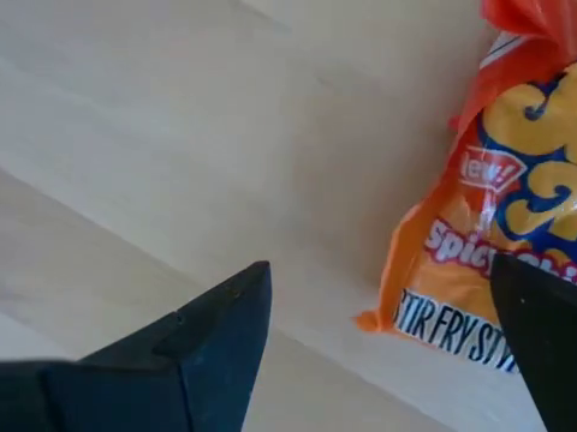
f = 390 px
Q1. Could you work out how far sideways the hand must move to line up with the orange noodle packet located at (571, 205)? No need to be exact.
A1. right: 2 inches

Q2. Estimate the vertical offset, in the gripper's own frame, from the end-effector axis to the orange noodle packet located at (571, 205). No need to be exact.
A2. up: 1 inch

